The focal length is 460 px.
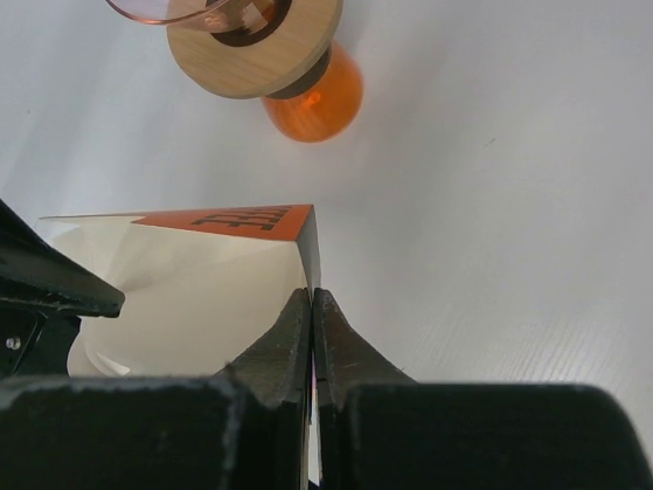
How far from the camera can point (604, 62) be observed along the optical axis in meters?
0.352

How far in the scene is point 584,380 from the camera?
12.79 inches

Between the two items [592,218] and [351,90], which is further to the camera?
[351,90]

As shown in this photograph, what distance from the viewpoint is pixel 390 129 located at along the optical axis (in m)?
0.393

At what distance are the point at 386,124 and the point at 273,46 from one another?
0.145 m

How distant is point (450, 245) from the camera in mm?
365

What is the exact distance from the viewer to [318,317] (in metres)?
0.115

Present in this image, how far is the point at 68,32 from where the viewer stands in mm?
523

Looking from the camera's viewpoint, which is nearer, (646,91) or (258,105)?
(646,91)

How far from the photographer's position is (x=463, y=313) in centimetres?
35.5

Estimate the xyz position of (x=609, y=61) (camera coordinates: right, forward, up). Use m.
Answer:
(0.216, 0.352, 0.140)

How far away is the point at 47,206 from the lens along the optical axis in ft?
1.615

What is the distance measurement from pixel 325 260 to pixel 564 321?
0.189 meters

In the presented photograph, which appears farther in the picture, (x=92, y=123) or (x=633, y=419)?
(x=92, y=123)

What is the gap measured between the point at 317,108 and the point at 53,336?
352mm

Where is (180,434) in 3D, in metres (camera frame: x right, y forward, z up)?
(-0.010, 0.031, -0.013)

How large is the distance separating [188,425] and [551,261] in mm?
358

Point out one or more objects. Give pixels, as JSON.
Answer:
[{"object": "packet", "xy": [229, 218]}]
